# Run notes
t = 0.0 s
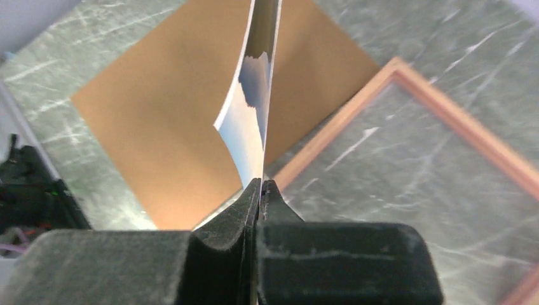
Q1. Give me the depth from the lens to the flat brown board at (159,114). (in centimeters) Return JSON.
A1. {"value_cm": 43.6}

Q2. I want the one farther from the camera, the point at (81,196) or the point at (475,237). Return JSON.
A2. {"value": "point at (81,196)"}

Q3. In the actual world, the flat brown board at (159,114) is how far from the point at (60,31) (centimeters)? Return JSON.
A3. {"value_cm": 25.5}

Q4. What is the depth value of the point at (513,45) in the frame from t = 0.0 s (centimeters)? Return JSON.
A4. {"value_cm": 39.3}

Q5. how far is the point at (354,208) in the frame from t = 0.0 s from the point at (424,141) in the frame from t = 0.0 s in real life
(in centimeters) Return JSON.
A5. {"value_cm": 13.7}

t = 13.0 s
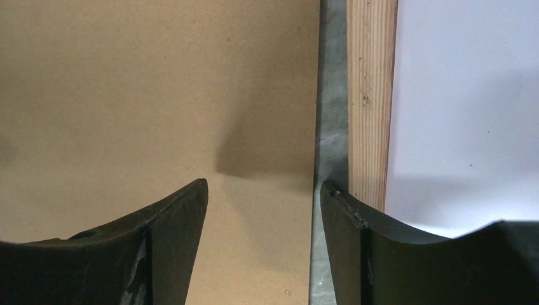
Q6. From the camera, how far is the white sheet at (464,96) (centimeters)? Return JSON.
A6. {"value_cm": 11.8}

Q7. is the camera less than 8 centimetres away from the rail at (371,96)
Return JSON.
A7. {"value": false}

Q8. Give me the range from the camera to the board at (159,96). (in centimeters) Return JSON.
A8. {"value_cm": 15.7}

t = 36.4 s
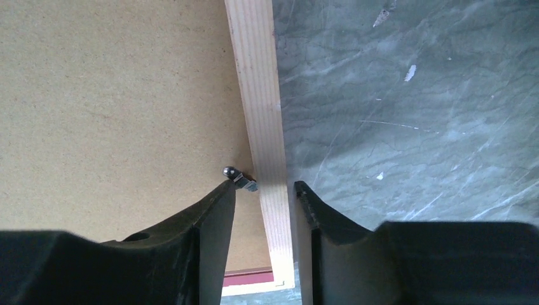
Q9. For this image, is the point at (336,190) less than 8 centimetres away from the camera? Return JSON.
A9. {"value": false}

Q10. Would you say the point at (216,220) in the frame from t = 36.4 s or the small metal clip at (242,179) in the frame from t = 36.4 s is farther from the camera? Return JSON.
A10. {"value": "small metal clip at (242,179) in the frame from t = 36.4 s"}

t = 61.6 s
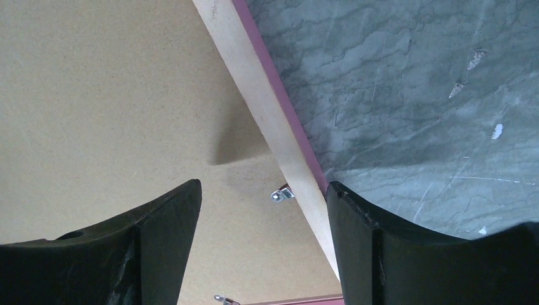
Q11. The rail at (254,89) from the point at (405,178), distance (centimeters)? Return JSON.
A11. {"value_cm": 9.9}

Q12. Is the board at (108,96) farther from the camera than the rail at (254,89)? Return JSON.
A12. {"value": true}

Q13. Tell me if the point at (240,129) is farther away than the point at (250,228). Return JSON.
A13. {"value": false}

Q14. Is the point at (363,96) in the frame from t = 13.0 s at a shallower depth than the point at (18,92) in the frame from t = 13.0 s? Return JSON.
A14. {"value": true}

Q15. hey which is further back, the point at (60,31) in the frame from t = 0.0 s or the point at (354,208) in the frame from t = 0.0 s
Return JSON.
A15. {"value": "point at (60,31) in the frame from t = 0.0 s"}

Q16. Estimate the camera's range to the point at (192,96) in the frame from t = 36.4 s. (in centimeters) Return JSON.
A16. {"value_cm": 11.7}

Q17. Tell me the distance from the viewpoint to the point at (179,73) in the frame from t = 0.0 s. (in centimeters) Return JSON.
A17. {"value_cm": 44.3}

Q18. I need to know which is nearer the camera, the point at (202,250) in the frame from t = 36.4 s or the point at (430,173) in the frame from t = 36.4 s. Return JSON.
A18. {"value": "point at (202,250) in the frame from t = 36.4 s"}

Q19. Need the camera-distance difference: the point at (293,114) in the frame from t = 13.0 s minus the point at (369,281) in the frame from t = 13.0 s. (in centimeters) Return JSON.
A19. {"value_cm": 6.8}

